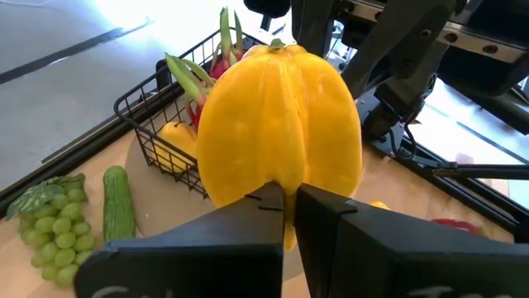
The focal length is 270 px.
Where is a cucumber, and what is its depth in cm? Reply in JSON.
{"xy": [118, 203], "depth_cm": 34.8}
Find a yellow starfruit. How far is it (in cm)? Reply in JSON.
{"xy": [281, 124], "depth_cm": 10.4}
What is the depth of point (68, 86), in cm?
150.1
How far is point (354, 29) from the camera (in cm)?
18.6
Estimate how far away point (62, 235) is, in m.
0.30
